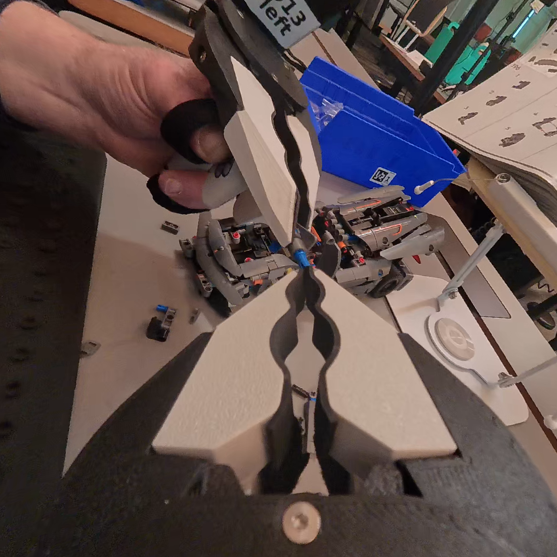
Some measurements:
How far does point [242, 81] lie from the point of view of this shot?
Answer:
17.0 cm
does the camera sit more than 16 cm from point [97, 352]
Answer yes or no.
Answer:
yes
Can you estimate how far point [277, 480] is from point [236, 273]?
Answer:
16.6 cm
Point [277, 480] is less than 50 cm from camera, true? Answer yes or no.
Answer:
yes
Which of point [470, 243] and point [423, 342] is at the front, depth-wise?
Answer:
point [423, 342]
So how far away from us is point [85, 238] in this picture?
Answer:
27.8 cm
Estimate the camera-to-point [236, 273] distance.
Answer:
28.5 cm
